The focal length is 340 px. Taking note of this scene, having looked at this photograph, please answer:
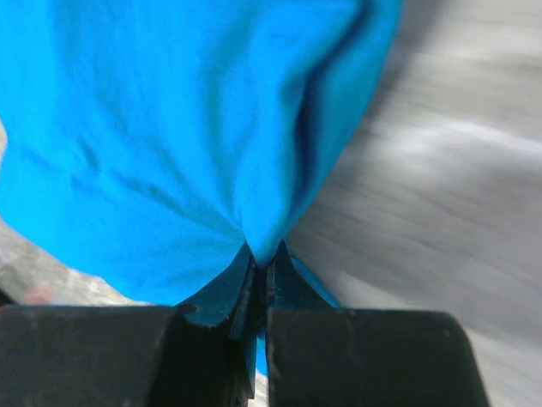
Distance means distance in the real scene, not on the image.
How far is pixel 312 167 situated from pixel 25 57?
174 millimetres

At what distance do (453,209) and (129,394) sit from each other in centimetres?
10.5

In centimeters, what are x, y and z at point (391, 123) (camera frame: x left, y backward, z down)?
(-3.7, -10.3, -2.5)

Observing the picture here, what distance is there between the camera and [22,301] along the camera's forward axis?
0.515m

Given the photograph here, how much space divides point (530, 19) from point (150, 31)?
0.412 ft

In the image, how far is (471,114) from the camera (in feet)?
0.298

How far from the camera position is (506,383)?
0.126m

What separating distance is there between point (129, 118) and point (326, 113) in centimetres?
10.3

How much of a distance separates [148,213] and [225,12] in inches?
4.15

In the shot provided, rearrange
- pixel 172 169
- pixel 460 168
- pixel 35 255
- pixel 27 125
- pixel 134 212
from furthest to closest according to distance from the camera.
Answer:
pixel 35 255
pixel 27 125
pixel 134 212
pixel 172 169
pixel 460 168

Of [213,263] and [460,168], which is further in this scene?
[213,263]

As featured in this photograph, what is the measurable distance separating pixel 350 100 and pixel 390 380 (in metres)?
0.089

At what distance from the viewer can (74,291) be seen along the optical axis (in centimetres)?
35.5

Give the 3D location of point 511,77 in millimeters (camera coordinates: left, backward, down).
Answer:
(-60, -82, -32)

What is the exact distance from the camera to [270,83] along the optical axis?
110 mm

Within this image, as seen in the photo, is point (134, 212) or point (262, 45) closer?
point (262, 45)

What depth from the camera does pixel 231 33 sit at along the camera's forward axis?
0.374 ft

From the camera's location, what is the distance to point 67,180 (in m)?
0.204

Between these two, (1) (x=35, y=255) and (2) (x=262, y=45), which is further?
(1) (x=35, y=255)

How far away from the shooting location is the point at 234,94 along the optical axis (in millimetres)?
125

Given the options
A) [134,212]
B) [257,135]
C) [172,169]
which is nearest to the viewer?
[257,135]

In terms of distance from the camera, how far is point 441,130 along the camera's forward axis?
0.097 meters

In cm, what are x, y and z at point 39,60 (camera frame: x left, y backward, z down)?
(12.2, -17.8, -7.5)
